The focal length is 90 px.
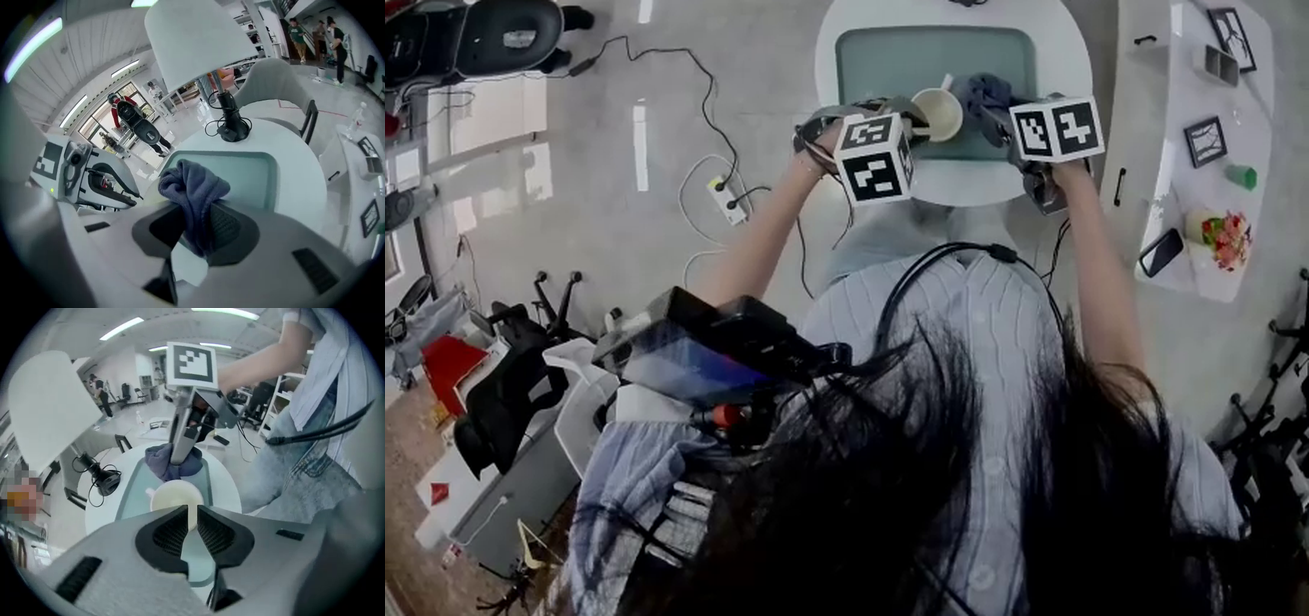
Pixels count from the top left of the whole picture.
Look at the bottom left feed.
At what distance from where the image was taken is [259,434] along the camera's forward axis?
6.595ft

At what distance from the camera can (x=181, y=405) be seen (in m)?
0.133

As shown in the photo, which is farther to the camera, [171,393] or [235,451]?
[235,451]

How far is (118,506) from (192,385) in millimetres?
301

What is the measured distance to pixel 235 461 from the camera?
1.312 meters

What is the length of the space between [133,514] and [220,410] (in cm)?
29.0

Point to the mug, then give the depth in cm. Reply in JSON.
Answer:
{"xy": [176, 495], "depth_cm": 14.3}

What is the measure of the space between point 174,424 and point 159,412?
288.6 centimetres

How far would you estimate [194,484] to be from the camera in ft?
0.828

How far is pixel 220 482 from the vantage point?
0.845 ft

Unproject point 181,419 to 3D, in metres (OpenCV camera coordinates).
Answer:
(-0.015, -0.063, 0.129)

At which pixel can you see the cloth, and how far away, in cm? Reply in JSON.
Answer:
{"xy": [160, 460], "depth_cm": 13.7}

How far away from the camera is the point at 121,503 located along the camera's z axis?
0.195m

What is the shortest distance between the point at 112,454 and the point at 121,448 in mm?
1057

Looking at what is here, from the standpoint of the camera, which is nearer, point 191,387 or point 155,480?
point 191,387

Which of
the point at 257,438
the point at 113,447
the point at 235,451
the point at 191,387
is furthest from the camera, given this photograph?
the point at 257,438

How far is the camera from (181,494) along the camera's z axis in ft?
0.470

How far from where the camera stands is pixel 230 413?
0.143 m

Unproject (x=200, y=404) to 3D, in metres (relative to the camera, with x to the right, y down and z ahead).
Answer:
(0.013, -0.085, 0.121)
